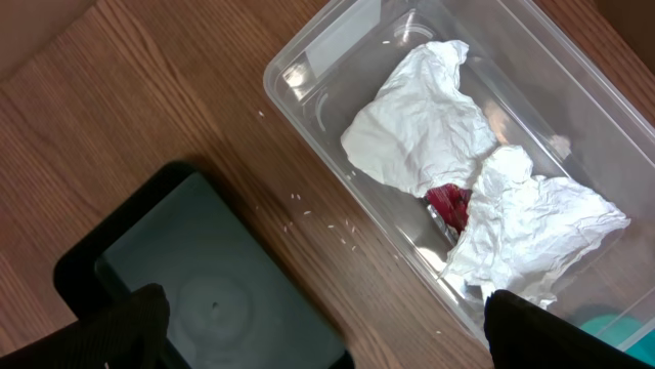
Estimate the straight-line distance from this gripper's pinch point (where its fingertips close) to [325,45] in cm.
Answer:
23.9

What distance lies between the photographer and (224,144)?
1.169ft

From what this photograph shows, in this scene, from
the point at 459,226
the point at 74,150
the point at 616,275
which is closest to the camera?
the point at 459,226

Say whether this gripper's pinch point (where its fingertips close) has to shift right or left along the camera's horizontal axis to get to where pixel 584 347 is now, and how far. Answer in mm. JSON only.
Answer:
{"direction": "right", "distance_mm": 50}

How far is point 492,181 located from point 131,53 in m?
0.400

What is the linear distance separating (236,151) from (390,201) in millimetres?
170

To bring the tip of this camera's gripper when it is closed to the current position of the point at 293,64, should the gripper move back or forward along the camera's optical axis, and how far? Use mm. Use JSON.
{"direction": "forward", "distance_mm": 169}

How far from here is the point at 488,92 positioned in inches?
13.13

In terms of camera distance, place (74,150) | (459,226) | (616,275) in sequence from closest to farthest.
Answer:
(459,226), (616,275), (74,150)

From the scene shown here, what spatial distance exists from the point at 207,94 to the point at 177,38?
0.236ft

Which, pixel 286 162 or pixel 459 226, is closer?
pixel 459 226

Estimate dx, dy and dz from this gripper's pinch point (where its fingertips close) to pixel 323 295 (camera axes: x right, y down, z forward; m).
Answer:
(-0.005, 0.081, 0.252)

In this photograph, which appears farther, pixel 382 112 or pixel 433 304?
pixel 433 304

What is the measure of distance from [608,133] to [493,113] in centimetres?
9.7

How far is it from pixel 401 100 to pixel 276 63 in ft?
0.400

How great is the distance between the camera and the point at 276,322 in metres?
0.348

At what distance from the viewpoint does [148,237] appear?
357mm

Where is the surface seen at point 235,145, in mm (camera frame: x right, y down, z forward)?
(-100, -44, 355)

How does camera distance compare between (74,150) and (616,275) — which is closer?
(616,275)

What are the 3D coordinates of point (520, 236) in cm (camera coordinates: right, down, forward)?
(18.6, 4.9, 32.2)

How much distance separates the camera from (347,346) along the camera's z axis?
34.5 centimetres

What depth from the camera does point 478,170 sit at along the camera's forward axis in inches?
11.87

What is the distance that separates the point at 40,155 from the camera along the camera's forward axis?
1.214 ft

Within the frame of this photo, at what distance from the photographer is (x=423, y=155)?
0.305 m

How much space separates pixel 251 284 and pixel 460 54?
0.314 m

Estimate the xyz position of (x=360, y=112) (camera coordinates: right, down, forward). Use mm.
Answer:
(30, -70, 317)

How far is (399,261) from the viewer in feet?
1.127
